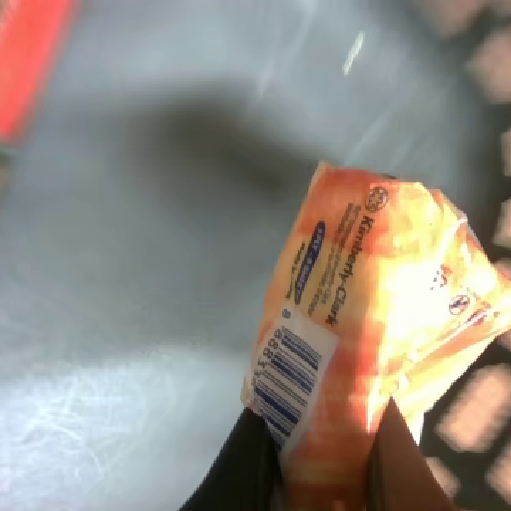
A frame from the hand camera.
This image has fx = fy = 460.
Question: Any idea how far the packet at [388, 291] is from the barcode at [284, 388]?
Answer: 22 mm

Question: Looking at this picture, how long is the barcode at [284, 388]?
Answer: 15 mm

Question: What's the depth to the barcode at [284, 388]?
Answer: 72 mm

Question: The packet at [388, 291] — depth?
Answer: 68 mm

